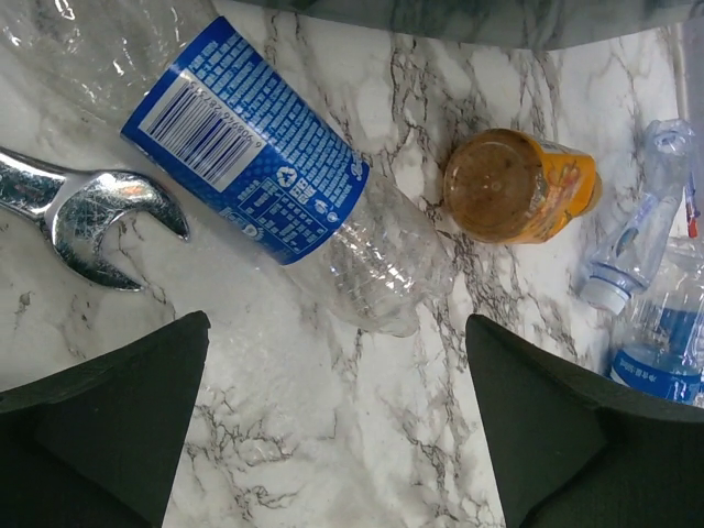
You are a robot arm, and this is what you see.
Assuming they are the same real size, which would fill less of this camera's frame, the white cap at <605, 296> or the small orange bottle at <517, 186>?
the white cap
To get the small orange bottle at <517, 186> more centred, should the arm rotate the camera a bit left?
no
